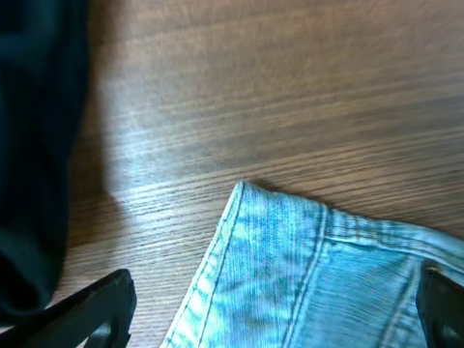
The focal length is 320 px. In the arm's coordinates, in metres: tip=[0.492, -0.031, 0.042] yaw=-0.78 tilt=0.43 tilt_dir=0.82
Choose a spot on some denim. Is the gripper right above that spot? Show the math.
Denim: at (307, 279)
Going straight down, the gripper lands at: (277, 243)
Error right in the image ≈ 0.015 m
Error up in the image ≈ -0.018 m
Image right, in the arm's axes = (cos(yaw), sin(yaw)) = (cos(-0.78), sin(-0.78)) = (0.711, -0.703)
Image up, in the arm's axes = (-sin(yaw), cos(yaw)) = (0.703, 0.711)
Move = error right × image right + error up × image up = 0.015 × (0.711, -0.703) + (-0.018) × (0.703, 0.711) = (-0.002, -0.023) m
Target = tip + move = (0.492, -0.031) + (-0.002, -0.023) = (0.490, -0.054) m
Distance to move = √((-0.002)² + (-0.023)²) = 0.023 m
Lined up (within 0.02 m)? 0.023 ≥ 0.02, so no
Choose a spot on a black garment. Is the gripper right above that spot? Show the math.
Black garment: at (28, 33)
Going straight down, the gripper lands at: (277, 243)
Error right in the image ≈ -0.095 m
Error up in the image ≈ 0.086 m
Image right, in the arm's axes = (cos(yaw), sin(yaw)) = (cos(-0.78), sin(-0.78)) = (0.711, -0.703)
Image up, in the arm's axes = (-sin(yaw), cos(yaw)) = (0.703, 0.711)
Move = error right × image right + error up × image up = -0.095 × (0.711, -0.703) + 0.086 × (0.703, 0.711) = (-0.007, 0.128) m
Target = tip + move = (0.492, -0.031) + (-0.007, 0.128) = (0.485, 0.097) m
Distance to move = √((-0.007)² + 0.128²) = 0.128 m
Lined up (within 0.02 m)? 0.128 ≥ 0.02, so no
